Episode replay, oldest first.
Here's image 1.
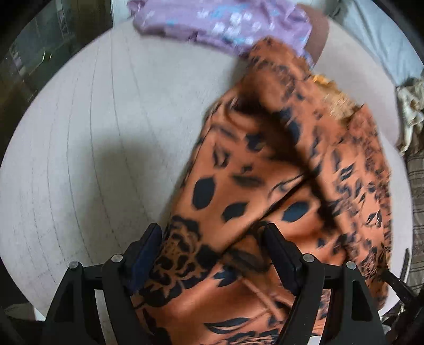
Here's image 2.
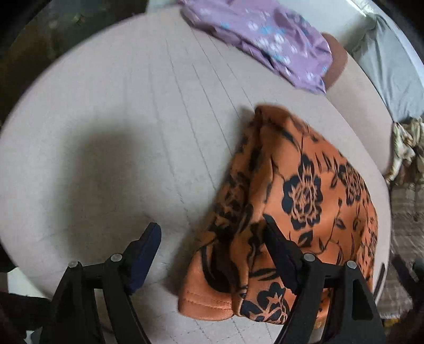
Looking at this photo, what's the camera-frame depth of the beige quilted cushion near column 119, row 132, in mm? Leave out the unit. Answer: 132
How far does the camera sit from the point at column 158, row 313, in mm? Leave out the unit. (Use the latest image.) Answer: 98
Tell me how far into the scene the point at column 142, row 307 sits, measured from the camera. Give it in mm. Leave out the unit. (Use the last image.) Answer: 96
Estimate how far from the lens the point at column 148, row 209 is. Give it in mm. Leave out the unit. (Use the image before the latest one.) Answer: 126
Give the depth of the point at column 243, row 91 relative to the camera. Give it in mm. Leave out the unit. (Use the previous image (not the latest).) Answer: 166
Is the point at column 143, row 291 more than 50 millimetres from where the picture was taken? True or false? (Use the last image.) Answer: True.
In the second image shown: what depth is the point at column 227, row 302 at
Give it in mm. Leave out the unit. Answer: 97
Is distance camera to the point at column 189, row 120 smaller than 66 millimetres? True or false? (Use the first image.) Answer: False.
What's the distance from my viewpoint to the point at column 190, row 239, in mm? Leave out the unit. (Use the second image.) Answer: 129
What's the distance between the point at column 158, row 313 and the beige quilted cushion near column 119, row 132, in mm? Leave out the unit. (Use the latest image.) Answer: 167
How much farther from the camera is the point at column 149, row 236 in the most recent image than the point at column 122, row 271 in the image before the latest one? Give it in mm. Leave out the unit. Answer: 26
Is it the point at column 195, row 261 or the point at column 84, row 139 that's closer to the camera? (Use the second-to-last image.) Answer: point at column 195, row 261
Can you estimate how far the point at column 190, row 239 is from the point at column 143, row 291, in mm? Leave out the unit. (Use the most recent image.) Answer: 63
